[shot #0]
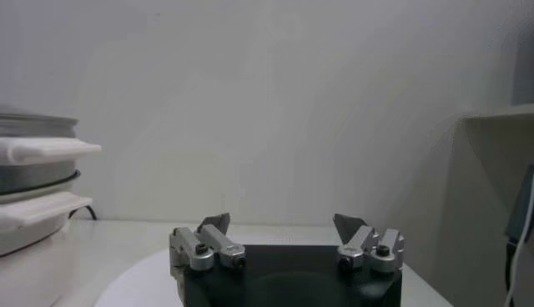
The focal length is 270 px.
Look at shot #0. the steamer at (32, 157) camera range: 23.8 centimeters
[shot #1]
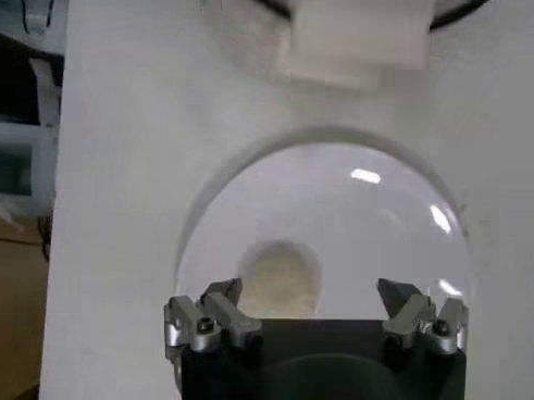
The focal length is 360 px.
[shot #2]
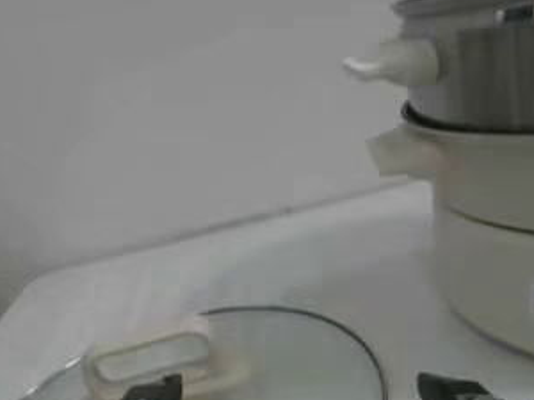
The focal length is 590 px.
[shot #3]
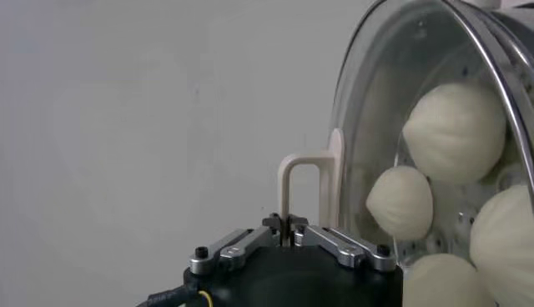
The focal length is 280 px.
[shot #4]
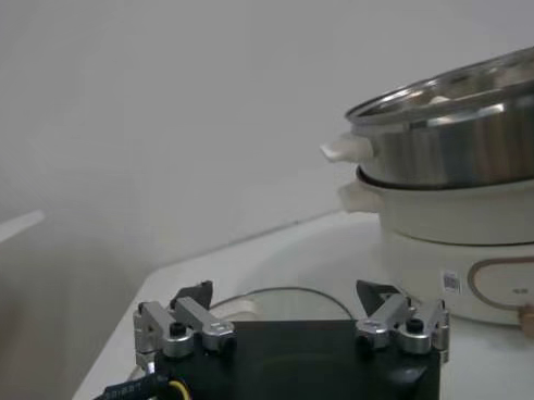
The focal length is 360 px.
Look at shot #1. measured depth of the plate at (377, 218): 38.4 centimeters
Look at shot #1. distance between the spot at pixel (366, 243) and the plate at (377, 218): 3.0 centimeters
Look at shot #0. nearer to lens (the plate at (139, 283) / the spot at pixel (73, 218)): the plate at (139, 283)
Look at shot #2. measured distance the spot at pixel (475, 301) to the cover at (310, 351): 12.4 centimeters
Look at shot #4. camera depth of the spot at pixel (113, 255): 76.5 centimeters
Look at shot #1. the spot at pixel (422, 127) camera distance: 39.6 centimeters
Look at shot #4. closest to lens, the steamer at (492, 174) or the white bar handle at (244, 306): the steamer
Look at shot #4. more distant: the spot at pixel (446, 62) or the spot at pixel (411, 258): the spot at pixel (446, 62)
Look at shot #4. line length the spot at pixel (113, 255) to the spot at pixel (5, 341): 34.2 centimeters
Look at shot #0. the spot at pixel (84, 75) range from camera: 59.5 centimeters
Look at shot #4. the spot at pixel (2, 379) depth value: 83.3 centimeters
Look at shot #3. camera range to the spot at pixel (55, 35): 52.8 centimeters
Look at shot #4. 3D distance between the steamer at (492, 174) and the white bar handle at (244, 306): 26.5 centimeters
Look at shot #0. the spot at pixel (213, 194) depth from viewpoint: 62.9 centimeters
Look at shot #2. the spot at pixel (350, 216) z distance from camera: 67.6 centimeters
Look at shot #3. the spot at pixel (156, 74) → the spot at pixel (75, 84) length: 16.7 centimeters
